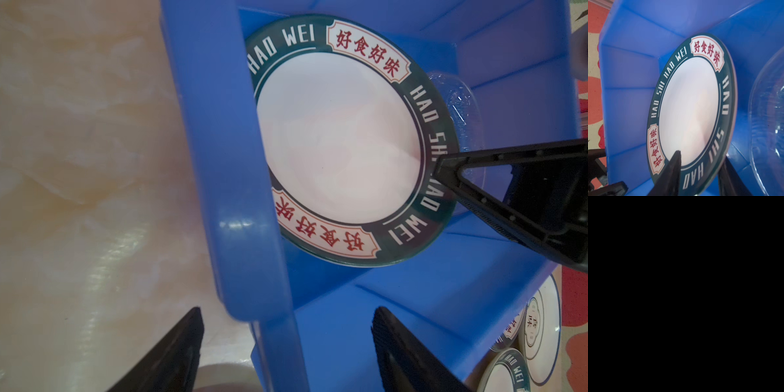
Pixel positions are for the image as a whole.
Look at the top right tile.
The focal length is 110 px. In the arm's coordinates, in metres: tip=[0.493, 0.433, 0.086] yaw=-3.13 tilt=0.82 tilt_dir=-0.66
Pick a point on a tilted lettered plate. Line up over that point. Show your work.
Tilted lettered plate: pixel (689, 108)
Spot straight below the gripper: (698, 155)
Offset right in the picture ~ -0.041 m
Offset up in the picture ~ 0.032 m
Picture right, in the arm's axes = (cos(yaw), sin(yaw)) = (cos(-3.13), sin(-3.13)) = (-1.000, -0.012)
Picture up, in the arm's axes = (-sin(yaw), cos(yaw)) = (0.012, -1.000)
Move = offset right * picture right + offset up * picture up = -0.041 * (-1.000, -0.012) + 0.032 * (0.012, -1.000) = (0.041, -0.032) m
New position = tip + move = (0.493, 0.433) + (0.041, -0.032) = (0.534, 0.401) m
Distance to move = sqrt(0.041**2 + (-0.032)**2) = 0.052 m
Already lined up (within 0.02 m)? 0.052 >= 0.02, so no
